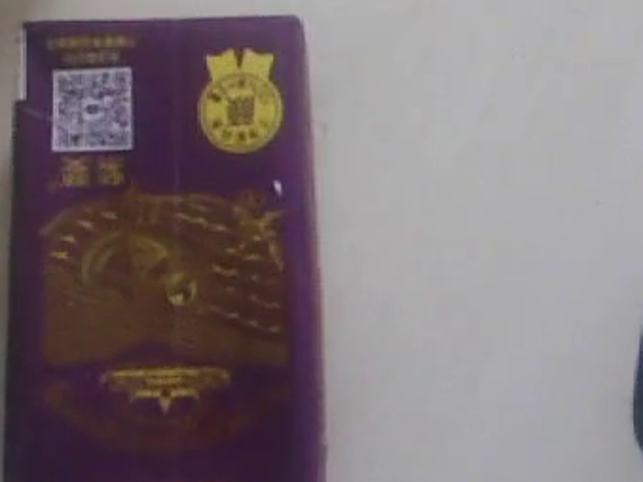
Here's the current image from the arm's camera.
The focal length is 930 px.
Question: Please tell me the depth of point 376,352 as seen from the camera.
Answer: 0.174 m

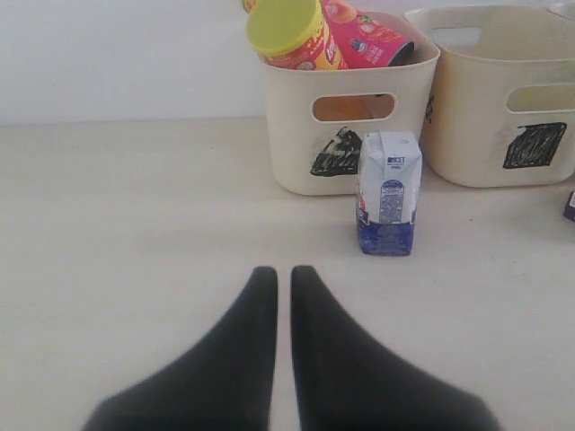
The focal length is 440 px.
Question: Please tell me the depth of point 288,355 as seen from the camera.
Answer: 0.320 m

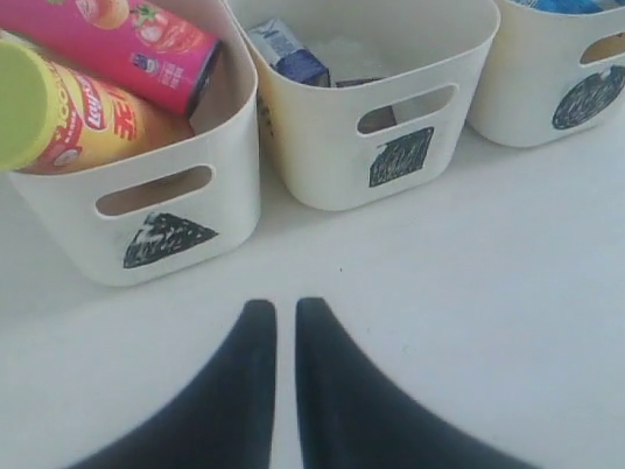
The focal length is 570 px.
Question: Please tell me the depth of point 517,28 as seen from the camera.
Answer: 0.431 m

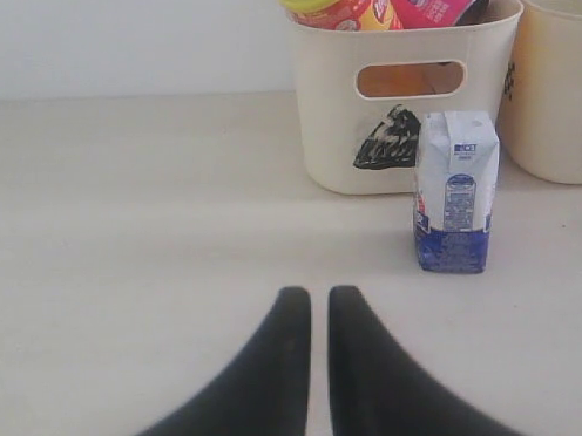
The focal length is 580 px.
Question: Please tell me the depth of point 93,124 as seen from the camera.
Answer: 0.641 m

